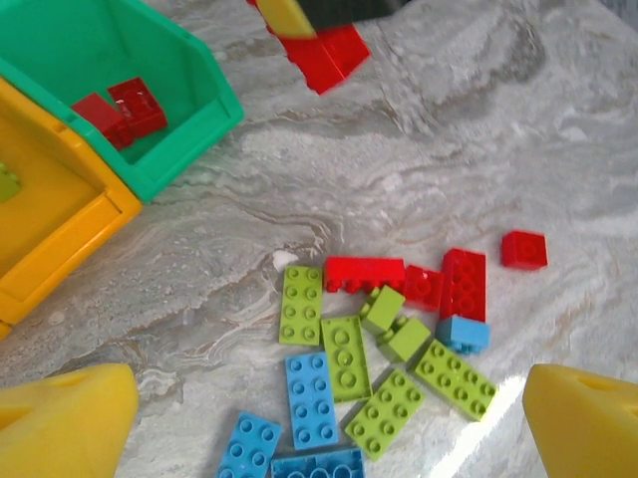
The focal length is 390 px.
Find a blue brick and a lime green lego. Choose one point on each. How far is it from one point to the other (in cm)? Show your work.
Blue brick: at (311, 400), depth ≈ 28.3 cm
Lime green lego: at (377, 423), depth ≈ 29.2 cm
Difference in the image plane ≈ 5.3 cm
Depth difference = 29.2 - 28.3 = 0.9 cm
Straight-line distance = √(difference in the image plane² + depth difference²) = √(5.3² + 0.9²) = 5.4 cm
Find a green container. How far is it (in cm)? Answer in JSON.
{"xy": [67, 50], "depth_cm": 35.2}
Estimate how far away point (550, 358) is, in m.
0.34
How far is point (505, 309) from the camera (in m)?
0.35
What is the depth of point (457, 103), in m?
0.43
